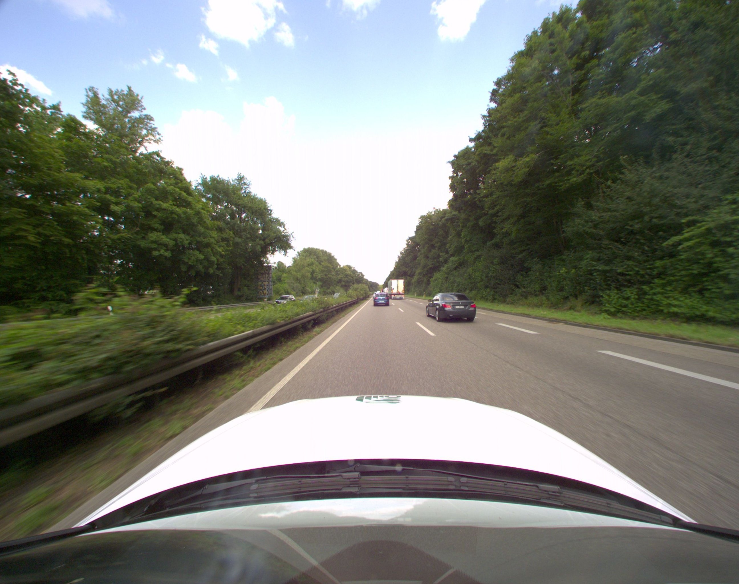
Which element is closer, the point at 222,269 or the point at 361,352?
the point at 361,352

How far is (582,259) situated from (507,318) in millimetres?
6770

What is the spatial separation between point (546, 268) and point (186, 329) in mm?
24240

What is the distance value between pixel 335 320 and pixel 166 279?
2057cm

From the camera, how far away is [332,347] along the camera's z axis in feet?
25.0

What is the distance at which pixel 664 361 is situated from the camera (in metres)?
5.71

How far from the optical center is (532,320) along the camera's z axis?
13203 mm

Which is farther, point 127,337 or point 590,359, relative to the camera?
point 590,359

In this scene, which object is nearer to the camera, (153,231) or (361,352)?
(361,352)

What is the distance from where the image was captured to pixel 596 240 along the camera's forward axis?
580 inches

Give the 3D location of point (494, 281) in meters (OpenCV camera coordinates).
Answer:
(11.12, -0.81, 25.58)

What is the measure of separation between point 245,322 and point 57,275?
63.5 ft

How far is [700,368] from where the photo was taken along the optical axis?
201 inches

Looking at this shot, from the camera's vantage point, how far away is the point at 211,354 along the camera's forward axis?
4.52m

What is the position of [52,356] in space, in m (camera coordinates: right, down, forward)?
(-2.82, 0.57, 2.42)

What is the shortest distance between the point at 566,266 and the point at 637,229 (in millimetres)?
6802

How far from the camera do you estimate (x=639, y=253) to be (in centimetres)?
1217

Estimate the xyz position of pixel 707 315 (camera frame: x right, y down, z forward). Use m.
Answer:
(11.15, 0.84, 9.27)

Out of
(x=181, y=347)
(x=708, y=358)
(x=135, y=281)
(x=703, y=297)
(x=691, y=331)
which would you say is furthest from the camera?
(x=135, y=281)

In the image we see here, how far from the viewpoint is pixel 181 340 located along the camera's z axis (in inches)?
150

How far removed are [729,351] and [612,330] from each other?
3503mm

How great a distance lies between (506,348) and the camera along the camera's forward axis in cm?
713

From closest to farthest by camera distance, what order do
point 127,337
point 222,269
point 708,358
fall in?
1. point 127,337
2. point 708,358
3. point 222,269
